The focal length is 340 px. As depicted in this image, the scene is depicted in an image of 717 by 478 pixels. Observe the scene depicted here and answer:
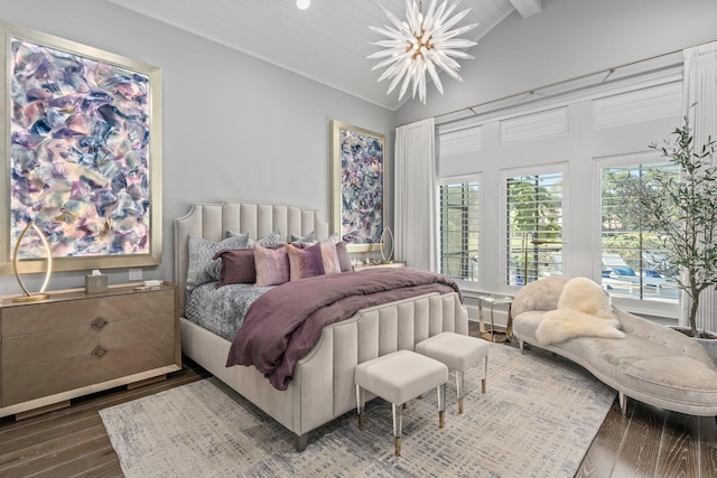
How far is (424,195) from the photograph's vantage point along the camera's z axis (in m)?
5.39

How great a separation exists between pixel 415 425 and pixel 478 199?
3.47 m

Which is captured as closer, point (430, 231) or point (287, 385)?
point (287, 385)

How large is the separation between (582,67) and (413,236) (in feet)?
9.85

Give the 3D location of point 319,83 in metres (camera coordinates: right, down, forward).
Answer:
(-0.54, -2.19, 4.84)

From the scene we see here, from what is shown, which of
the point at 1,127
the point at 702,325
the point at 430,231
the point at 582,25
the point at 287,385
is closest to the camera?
the point at 287,385

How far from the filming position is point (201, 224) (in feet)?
11.8

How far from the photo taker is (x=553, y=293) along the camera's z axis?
143 inches

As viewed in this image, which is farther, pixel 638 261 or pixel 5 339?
pixel 638 261

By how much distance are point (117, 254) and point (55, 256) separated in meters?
0.42

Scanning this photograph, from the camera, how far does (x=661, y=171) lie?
3477 mm

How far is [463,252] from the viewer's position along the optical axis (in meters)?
5.14

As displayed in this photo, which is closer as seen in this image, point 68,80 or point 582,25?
point 68,80

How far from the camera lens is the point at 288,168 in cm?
450

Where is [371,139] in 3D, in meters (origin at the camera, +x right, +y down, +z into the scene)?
(0.21, -1.60, 5.53)

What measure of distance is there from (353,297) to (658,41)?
13.2 ft

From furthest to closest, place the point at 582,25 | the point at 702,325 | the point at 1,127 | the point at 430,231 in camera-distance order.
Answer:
the point at 430,231 > the point at 582,25 > the point at 702,325 > the point at 1,127

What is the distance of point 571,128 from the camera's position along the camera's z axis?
4.05 metres

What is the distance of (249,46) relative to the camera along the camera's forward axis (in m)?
4.00

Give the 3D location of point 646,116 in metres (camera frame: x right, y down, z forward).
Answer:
(2.99, -1.26, 3.56)

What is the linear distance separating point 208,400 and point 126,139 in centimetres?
243

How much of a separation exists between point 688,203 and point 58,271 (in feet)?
17.1

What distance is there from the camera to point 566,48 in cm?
404
